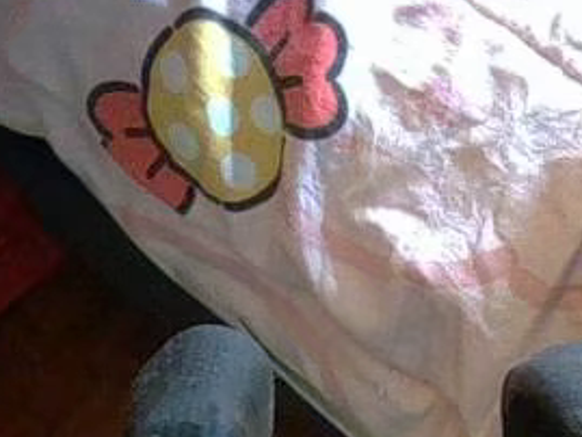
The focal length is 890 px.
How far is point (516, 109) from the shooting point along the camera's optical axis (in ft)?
0.998

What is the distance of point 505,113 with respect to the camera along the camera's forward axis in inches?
12.00

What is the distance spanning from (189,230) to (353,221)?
0.077m

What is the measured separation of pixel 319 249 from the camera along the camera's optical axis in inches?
12.89

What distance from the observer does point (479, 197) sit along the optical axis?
30.3 centimetres

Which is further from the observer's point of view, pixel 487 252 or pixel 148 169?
pixel 148 169

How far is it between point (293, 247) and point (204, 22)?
0.089 metres

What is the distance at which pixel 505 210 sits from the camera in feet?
0.981

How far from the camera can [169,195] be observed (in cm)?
35.7

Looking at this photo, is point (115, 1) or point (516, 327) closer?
point (516, 327)

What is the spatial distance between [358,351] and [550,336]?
0.274 feet

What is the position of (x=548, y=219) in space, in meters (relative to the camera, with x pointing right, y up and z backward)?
(0.086, -0.001, -0.292)

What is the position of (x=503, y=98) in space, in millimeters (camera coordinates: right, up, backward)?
(73, 41, -306)

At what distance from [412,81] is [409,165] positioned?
3.0 centimetres

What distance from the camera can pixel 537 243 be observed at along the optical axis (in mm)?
292

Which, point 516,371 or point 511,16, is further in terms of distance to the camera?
point 511,16

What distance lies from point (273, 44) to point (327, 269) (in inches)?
3.32

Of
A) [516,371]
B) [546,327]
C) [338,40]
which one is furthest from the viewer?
[338,40]

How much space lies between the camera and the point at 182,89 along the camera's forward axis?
33.8 centimetres

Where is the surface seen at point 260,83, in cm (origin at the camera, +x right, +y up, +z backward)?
(-1.1, 4.9, -32.8)

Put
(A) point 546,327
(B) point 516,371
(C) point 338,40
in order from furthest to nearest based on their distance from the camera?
1. (C) point 338,40
2. (A) point 546,327
3. (B) point 516,371

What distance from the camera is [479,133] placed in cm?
30.6

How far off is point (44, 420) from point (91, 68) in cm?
46.0
